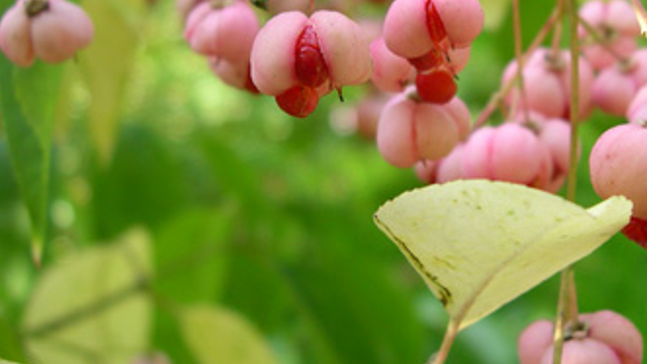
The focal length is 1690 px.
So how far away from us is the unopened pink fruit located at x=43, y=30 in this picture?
19.7 centimetres.
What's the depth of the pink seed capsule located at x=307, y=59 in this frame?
16.9 centimetres.
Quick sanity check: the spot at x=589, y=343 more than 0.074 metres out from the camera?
Yep.
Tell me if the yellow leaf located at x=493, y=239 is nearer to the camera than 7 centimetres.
Nope.
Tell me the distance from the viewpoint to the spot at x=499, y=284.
16.5 centimetres.
